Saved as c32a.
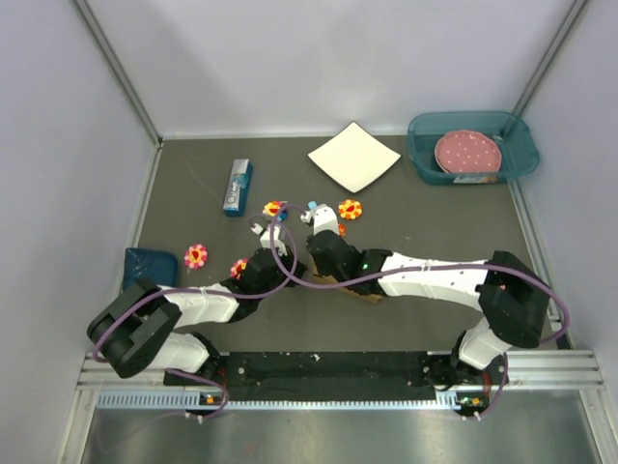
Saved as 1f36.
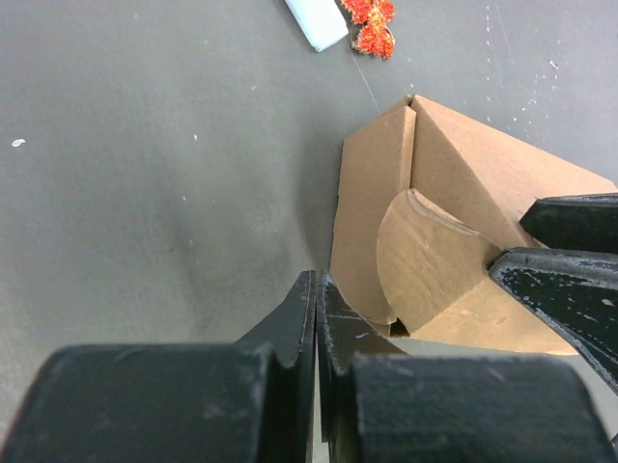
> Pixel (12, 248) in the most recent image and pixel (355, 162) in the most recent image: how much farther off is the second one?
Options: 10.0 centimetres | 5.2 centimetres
5.2 centimetres
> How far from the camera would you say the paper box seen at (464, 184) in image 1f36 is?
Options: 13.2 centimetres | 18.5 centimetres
13.2 centimetres
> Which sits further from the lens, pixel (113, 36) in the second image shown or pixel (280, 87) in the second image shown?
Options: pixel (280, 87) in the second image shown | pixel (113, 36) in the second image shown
pixel (280, 87) in the second image shown
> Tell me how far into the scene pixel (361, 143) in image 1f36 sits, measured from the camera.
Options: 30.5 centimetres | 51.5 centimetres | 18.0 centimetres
18.0 centimetres
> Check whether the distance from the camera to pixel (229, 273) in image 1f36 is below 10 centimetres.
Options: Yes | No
No
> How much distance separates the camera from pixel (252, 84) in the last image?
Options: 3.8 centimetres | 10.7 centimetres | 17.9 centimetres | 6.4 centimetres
17.9 centimetres
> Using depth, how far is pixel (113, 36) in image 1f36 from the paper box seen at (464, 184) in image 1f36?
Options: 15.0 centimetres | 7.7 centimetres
15.0 centimetres
